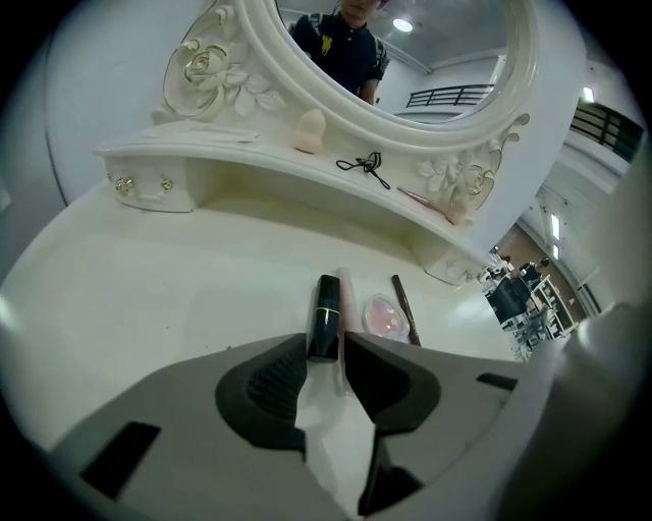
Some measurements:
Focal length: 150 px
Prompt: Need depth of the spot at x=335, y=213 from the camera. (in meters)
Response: roughly 0.278 m

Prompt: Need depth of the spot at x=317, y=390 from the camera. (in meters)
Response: roughly 0.091 m

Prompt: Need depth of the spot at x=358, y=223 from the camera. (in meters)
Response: roughly 0.284 m

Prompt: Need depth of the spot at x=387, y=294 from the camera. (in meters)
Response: roughly 0.186 m

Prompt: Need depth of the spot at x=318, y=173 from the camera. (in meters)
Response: roughly 0.138 m

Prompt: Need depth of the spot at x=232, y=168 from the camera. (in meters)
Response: roughly 0.202 m

